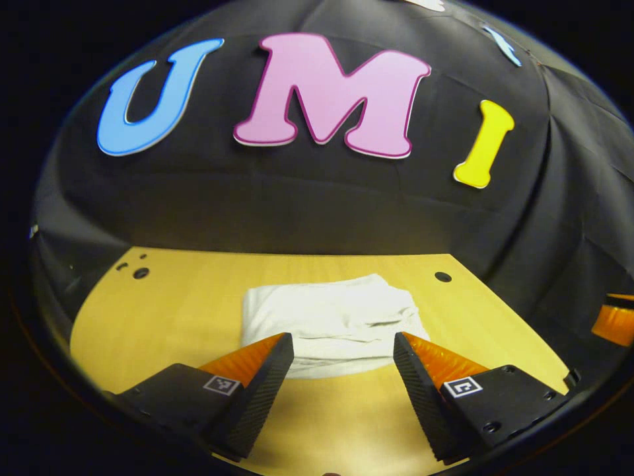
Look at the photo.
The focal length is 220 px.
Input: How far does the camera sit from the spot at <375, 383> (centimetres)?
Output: 23.4 centimetres
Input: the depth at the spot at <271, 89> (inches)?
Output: 10.8 inches
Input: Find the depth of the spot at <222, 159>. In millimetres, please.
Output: 361 millimetres
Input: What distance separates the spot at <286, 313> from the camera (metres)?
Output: 0.370 metres
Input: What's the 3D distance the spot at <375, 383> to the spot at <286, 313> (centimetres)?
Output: 21.2 centimetres
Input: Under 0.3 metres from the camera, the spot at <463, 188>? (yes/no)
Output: No
